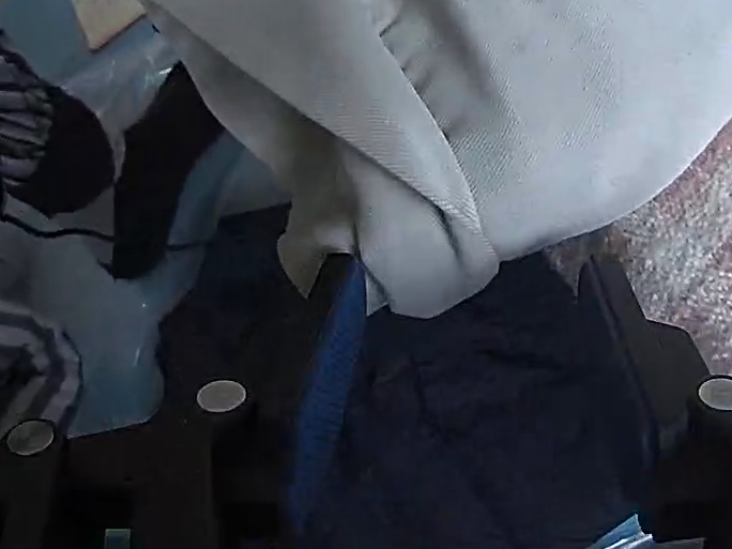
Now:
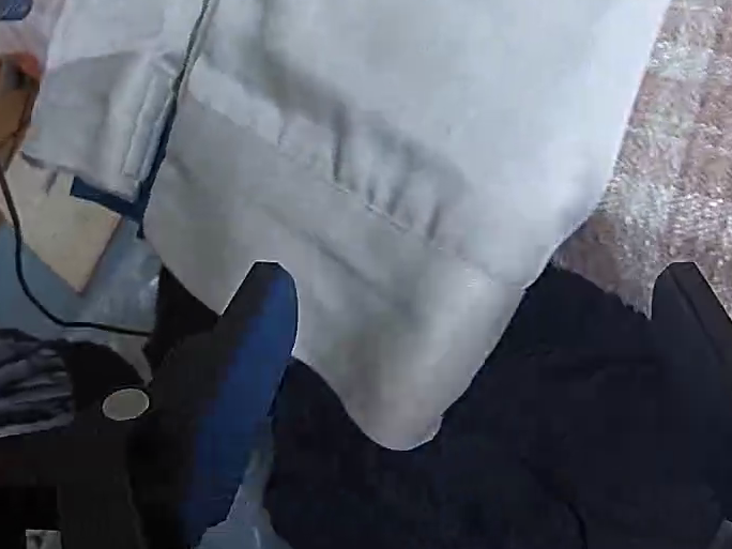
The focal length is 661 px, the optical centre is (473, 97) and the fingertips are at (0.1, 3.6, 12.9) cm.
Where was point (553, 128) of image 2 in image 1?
[629, 113]
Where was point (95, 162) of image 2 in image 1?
out of view
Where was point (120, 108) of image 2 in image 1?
out of view
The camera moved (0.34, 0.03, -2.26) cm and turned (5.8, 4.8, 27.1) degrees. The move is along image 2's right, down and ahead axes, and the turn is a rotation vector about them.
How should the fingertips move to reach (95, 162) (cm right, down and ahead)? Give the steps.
Same point in image 1: out of view, so can't triangulate
Depth by eye ≈ 22.8 cm
Right of the camera ≈ -14.8 cm
Down from the camera ≈ 2.5 cm
From the fingertips = (right, down, depth) − fingertips = (-14.8, 2.5, 22.8) − (0.1, 3.6, 12.9) = (-14.9, -1.1, 9.9) cm
Between the fingers? no
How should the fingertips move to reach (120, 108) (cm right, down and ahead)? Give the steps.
Same point in image 1: out of view, so can't triangulate
Depth by eye ≈ 22.8 cm
Right of the camera ≈ -13.6 cm
Down from the camera ≈ 0.4 cm
From the fingertips = (right, down, depth) − fingertips = (-13.6, 0.4, 22.8) − (0.1, 3.6, 12.9) = (-13.7, -3.2, 9.9) cm
Between the fingers? no
